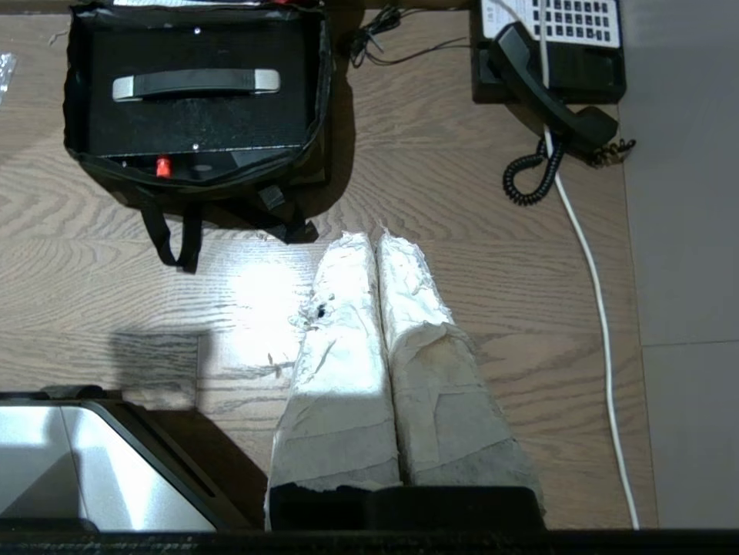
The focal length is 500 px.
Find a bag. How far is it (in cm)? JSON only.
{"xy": [186, 173], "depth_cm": 59.3}
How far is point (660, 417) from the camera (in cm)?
64.0
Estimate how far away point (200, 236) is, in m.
0.715
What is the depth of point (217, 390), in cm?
68.1
